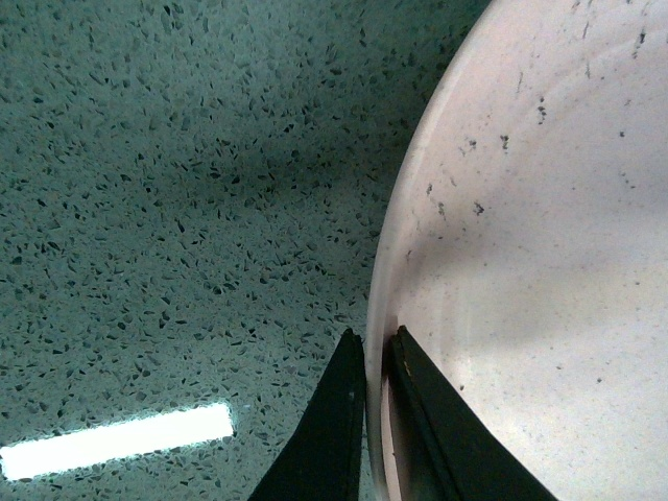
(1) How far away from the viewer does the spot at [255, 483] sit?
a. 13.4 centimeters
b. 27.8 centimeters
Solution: a.
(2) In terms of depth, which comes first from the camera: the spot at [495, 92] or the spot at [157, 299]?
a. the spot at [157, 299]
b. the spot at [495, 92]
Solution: b.
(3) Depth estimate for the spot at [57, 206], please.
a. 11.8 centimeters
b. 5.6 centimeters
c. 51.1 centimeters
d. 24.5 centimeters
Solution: a.
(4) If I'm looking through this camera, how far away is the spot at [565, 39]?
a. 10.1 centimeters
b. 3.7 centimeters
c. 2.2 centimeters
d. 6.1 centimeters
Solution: a.
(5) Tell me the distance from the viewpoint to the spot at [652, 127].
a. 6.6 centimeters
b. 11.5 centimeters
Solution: b.
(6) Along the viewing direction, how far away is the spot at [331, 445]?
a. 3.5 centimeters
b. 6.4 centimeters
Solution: b.
